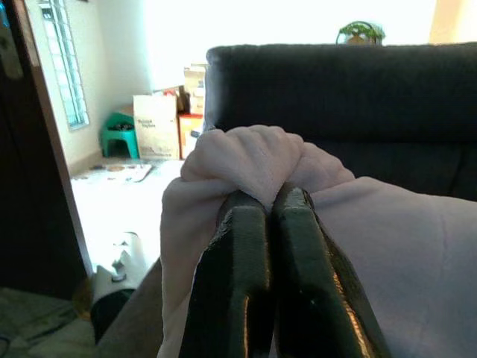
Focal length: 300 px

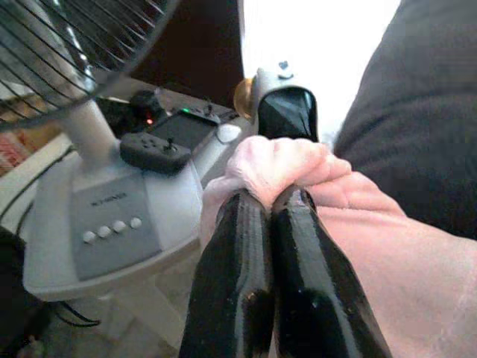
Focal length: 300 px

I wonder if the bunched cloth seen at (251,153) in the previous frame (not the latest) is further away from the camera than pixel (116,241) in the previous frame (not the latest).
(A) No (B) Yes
A
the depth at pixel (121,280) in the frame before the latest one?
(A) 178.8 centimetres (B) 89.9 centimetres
B
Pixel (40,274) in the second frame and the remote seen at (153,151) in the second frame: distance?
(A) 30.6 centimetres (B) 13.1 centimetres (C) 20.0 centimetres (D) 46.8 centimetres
C
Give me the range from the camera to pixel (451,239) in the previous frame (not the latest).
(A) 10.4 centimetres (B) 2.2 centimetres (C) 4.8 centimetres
A
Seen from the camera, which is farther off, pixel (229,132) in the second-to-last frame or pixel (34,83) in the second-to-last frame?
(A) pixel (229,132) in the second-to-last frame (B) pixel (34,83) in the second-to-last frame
B
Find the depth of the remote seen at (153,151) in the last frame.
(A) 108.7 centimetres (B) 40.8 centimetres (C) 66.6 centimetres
B
